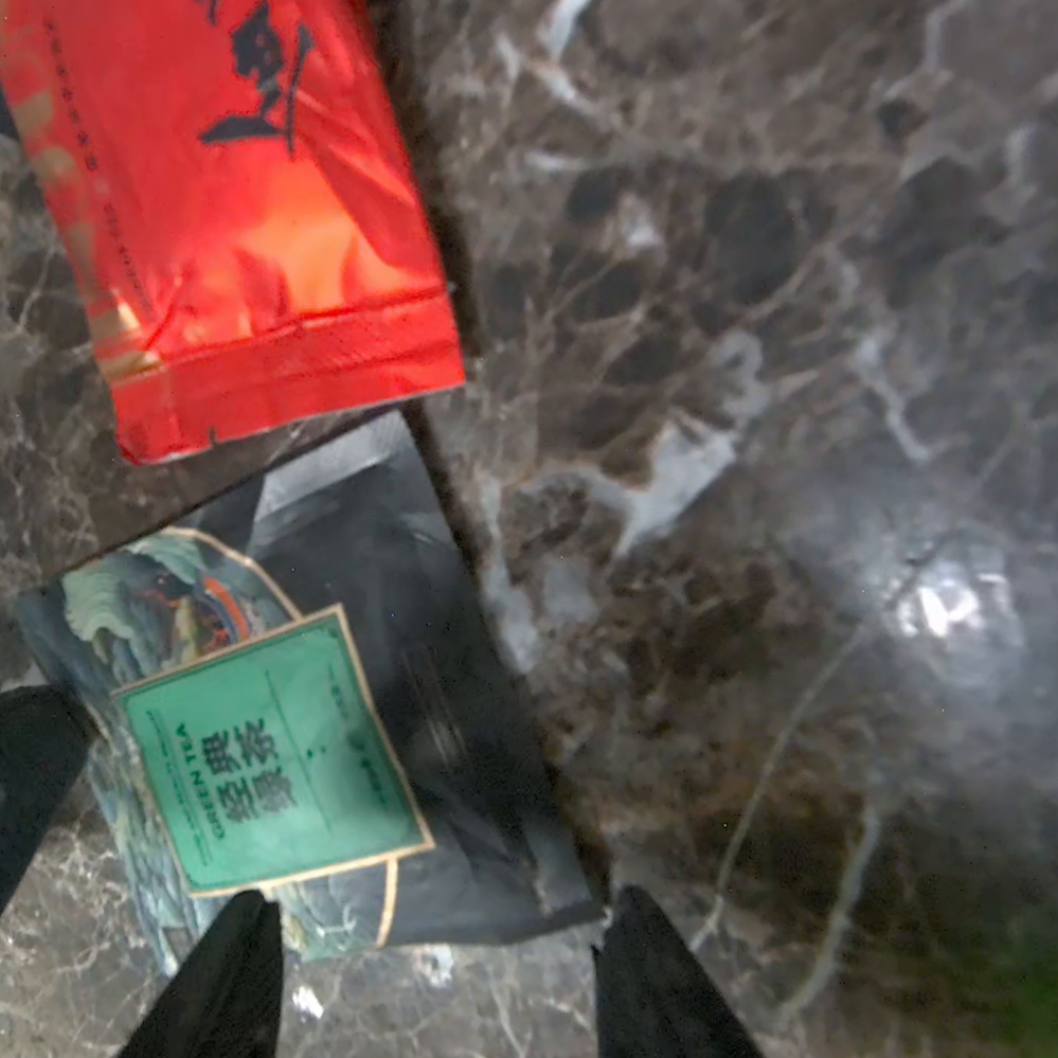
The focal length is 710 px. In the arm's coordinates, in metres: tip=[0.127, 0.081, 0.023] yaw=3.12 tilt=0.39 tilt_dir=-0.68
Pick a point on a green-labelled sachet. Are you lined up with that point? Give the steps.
Green-labelled sachet: pixel (275, 756)
Spot straight below the gripper: (467, 829)
Error right in the image ≈ -0.033 m
Error up in the image ≈ 0.005 m
Image right, in the arm's axes = (cos(yaw), sin(yaw)) = (cos(3.12), sin(3.12)) = (-1.000, 0.022)
Image up, in the arm's axes = (-sin(yaw), cos(yaw)) = (-0.022, -1.000)
Move = error right · image right + error up · image up = -0.033 · (-1.000, 0.022) + 0.005 · (-0.022, -1.000) = (0.033, -0.006) m
New position = tip + move = (0.127, 0.081) + (0.033, -0.006) = (0.160, 0.075) m
Distance to move = √(0.033² + (-0.006)²) = 0.034 m
Lined up (within 0.02 m)? 0.034 ≥ 0.02, so no
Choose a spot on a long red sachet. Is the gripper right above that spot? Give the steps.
Long red sachet: pixel (215, 129)
Spot straight below the gripper: (467, 829)
Error right in the image ≈ -0.029 m
Error up in the image ≈ 0.092 m
Image right, in the arm's axes = (cos(yaw), sin(yaw)) = (cos(3.12), sin(3.12)) = (-1.000, 0.022)
Image up, in the arm's axes = (-sin(yaw), cos(yaw)) = (-0.022, -1.000)
Move = error right · image right + error up · image up = -0.029 · (-1.000, 0.022) + 0.092 · (-0.022, -1.000) = (0.027, -0.093) m
New position = tip + move = (0.127, 0.081) + (0.027, -0.093) = (0.154, -0.012) m
Distance to move = √(0.027² + (-0.093)²) = 0.097 m
Lined up (within 0.02 m)? 0.097 ≥ 0.02, so no
